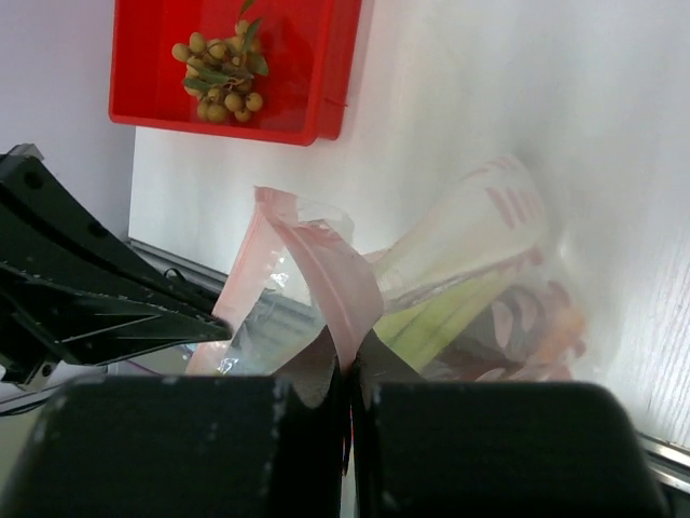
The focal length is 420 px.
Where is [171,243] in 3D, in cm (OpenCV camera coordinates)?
(-28.5, -1.2, 72.9)

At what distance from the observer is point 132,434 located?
1.30 inches

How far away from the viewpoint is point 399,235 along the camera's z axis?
19.36 inches

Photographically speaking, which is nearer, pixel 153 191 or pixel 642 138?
pixel 642 138

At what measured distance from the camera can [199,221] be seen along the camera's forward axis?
684 mm

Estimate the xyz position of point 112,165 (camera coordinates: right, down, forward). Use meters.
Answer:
(-0.460, -0.174, 0.867)

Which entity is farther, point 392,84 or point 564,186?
point 392,84

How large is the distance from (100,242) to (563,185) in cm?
40.3

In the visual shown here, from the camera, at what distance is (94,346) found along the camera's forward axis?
21.5 cm

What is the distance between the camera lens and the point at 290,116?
1.860ft

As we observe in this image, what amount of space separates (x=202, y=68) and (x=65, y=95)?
405 mm

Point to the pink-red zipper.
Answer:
(323, 270)

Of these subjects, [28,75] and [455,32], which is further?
[28,75]

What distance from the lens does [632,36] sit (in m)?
0.371

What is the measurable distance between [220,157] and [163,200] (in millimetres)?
161

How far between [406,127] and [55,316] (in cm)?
40.1

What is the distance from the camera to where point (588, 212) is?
1.305ft

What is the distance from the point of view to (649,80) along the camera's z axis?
0.366 meters

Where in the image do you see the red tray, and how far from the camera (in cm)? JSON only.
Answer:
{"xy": [301, 65], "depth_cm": 56.0}
